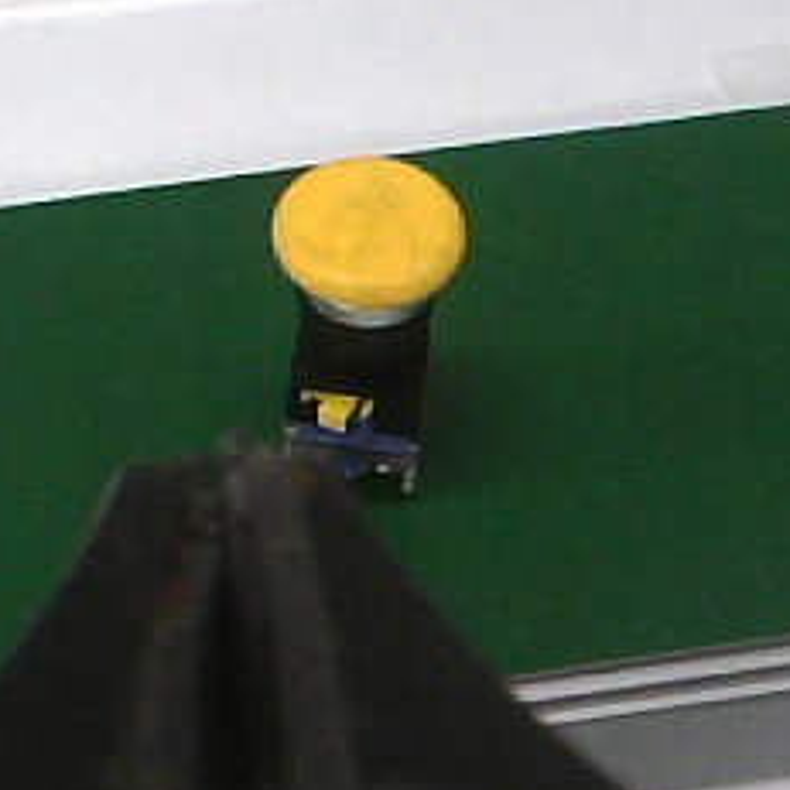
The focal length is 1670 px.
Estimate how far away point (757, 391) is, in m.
0.390
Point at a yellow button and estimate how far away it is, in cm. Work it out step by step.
Location: (364, 230)
Opposite edges: (275, 234), (463, 234)
Span in the image = 463 - 275 = 188 px
Real span ≈ 3.7 cm
Distance = focal length · real span / span in the image = 1670 · 3.7 / 188 = 32.9 cm
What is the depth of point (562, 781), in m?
0.075
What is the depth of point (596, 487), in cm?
37.4
